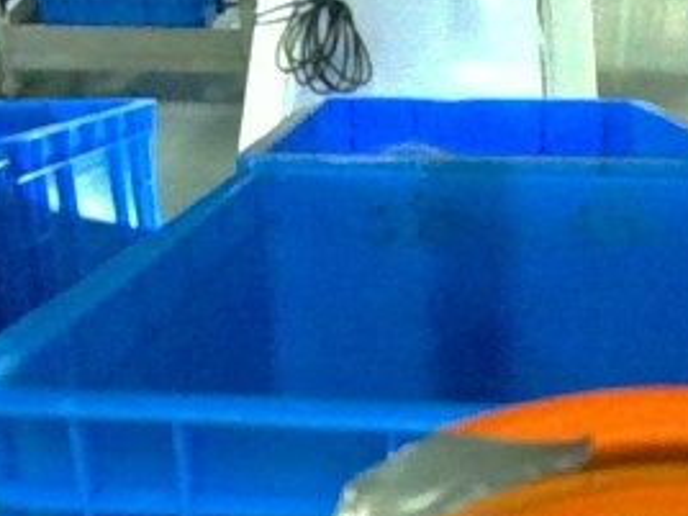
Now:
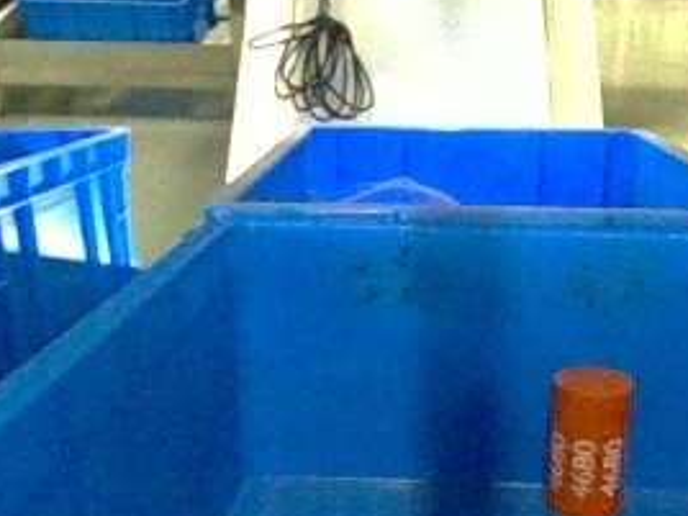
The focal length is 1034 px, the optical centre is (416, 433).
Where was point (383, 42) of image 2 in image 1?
[382, 19]
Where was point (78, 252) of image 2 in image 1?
[109, 215]
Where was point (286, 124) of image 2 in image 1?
[290, 98]
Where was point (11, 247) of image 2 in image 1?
[53, 204]
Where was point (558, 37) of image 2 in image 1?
[559, 15]
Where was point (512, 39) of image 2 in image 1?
[514, 17]
